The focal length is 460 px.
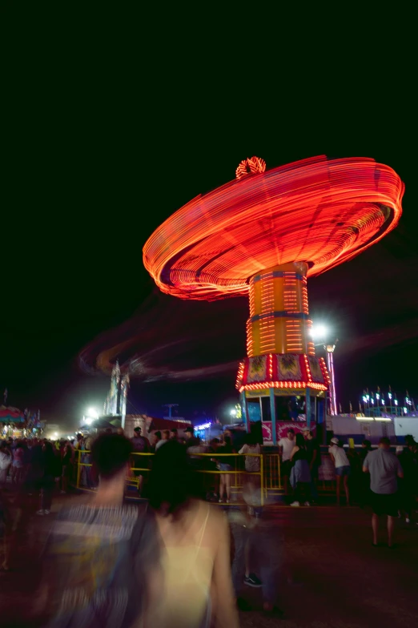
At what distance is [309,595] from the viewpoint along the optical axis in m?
5.81

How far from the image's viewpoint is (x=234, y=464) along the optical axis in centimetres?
1408

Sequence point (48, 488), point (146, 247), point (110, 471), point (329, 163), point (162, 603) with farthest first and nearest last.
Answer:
point (146, 247) > point (329, 163) > point (48, 488) > point (110, 471) > point (162, 603)

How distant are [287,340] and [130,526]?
21.6m

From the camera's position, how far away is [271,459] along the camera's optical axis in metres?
15.7

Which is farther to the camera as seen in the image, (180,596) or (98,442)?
(98,442)

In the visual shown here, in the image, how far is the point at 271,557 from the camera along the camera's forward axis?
17.9ft

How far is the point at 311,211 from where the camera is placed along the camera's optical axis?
65.9 ft

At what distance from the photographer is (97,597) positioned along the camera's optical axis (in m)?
2.53

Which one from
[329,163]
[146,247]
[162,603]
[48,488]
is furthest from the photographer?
[146,247]

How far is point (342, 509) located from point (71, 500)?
1140 cm

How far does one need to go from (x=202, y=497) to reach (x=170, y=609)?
0.61m

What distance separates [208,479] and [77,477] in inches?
247

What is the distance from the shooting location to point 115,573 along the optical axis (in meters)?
2.60

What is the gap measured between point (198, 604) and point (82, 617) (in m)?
0.64

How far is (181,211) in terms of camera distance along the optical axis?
20266mm

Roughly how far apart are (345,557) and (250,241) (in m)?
16.5

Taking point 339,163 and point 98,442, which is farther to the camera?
point 339,163

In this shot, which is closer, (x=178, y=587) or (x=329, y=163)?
(x=178, y=587)

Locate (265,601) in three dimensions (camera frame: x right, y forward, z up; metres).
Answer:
(0.66, 5.32, -3.36)

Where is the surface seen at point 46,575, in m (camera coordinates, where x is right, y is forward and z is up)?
(-0.95, 2.67, -1.54)

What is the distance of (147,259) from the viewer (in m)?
23.3

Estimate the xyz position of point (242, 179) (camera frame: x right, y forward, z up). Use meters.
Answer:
(1.38, 18.84, 5.55)
